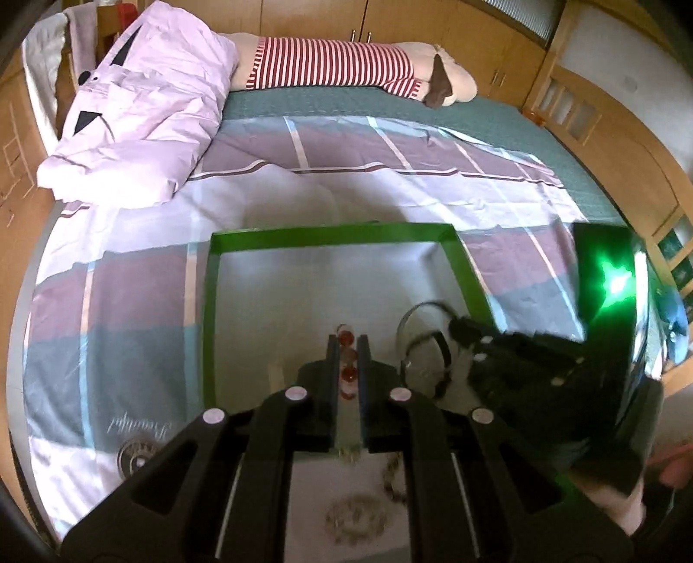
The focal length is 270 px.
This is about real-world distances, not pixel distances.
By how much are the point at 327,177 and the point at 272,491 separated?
437 millimetres

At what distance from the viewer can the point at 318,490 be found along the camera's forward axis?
0.193m

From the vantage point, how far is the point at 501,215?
449mm

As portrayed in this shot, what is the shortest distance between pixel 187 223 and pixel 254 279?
15.3cm

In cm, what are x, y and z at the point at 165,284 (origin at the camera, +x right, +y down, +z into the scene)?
(-22.7, 1.1, 28.0)

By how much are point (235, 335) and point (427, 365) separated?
0.212m

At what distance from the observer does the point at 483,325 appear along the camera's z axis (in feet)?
0.588

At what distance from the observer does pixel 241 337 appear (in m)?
0.263

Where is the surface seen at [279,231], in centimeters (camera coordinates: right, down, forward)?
(-6.7, -4.5, 26.1)

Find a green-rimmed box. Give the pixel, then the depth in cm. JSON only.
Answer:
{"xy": [328, 236], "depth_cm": 28.2}

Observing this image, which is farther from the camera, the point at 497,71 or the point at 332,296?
the point at 497,71

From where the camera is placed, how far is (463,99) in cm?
75.8

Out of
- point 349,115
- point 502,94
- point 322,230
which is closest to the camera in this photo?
point 322,230

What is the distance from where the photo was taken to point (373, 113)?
595mm

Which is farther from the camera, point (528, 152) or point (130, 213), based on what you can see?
point (528, 152)

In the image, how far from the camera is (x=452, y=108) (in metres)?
0.741

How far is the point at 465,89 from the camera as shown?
71.3 centimetres

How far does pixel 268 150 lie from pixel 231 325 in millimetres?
340
